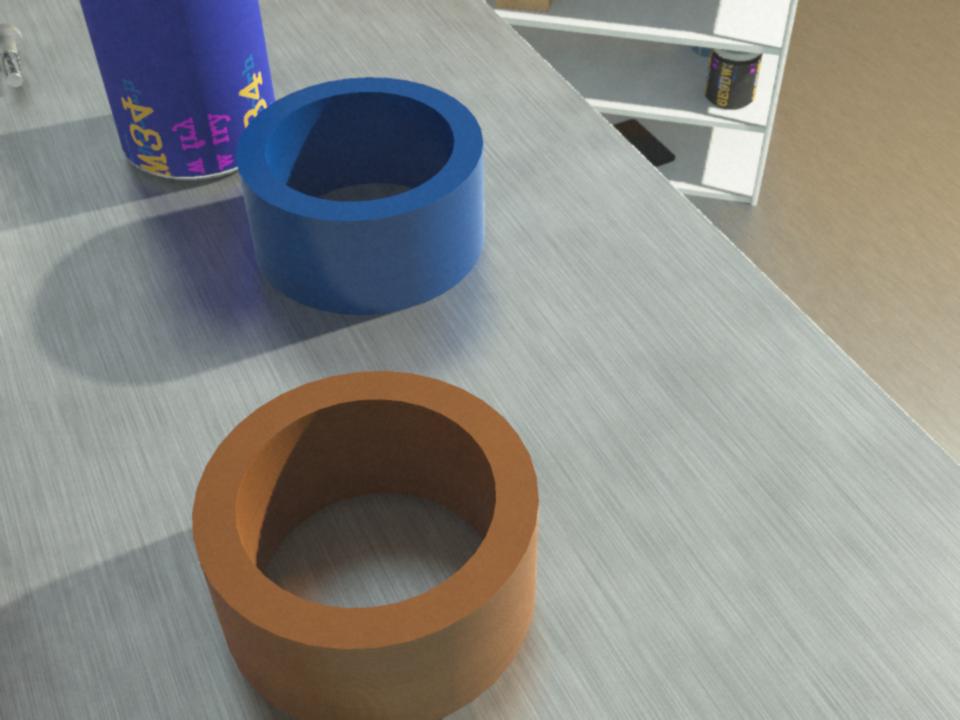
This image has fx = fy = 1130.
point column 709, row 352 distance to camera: 0.437 metres
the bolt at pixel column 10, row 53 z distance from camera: 0.578 metres
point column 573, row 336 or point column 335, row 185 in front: Point column 573, row 336
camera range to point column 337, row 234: 0.425 metres
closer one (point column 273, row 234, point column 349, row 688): Point column 349, row 688
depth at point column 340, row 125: 0.491 metres
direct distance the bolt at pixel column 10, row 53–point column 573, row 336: 0.341 metres
